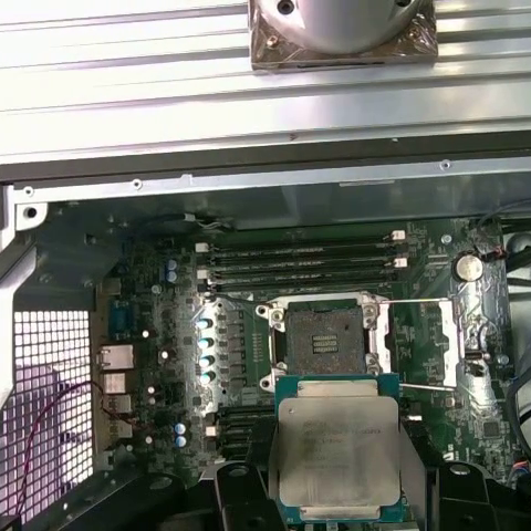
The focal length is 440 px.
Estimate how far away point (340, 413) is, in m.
0.16
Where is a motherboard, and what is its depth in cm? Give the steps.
Pixel: (219, 312)
Endpoints: (102, 354), (507, 349)
Size in pixels = √((507 - 102)² + (354 - 349)²) = 405 px
Physical size ≈ 29.9 cm
Distance = focal length · physical size / size in pixels = 440 · 29.9 / 405 = 32.5 cm
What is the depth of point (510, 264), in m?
0.35
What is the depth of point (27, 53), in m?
0.38
